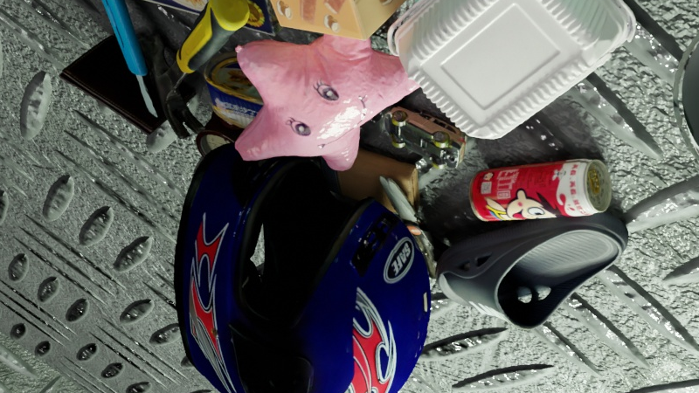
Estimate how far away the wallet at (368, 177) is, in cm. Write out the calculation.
Endpoints: (336, 173), (418, 197)
Physical size ≈ 9.6 cm
Size in pixels = sqrt((418 - 336)^2 + (197 - 173)^2) = 85 px
Focal length ≈ 800 px
Distance = focal length * physical size / size in pixels = 800 * 9.6 / 85 = 90.4 cm
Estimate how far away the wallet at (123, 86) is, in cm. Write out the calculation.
Endpoints: (80, 55), (202, 127)
Physical size ≈ 16.4 cm
Size in pixels = sqrt((202 - 80)^2 + (127 - 55)^2) = 142 px
Distance = focal length * physical size / size in pixels = 800 * 16.4 / 142 = 92.4 cm
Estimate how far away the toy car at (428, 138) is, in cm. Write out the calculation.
Endpoints: (380, 119), (463, 155)
Physical size ≈ 9.1 cm
Size in pixels = sqrt((463 - 380)^2 + (155 - 119)^2) = 90 px
Distance = focal length * physical size / size in pixels = 800 * 9.1 / 90 = 80.9 cm
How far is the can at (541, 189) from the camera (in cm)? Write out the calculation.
Endpoints: (469, 198), (611, 184)
Physical size ≈ 13.8 cm
Size in pixels = sqrt((611 - 469)^2 + (198 - 184)^2) = 143 px
Distance = focal length * physical size / size in pixels = 800 * 13.8 / 143 = 77.2 cm
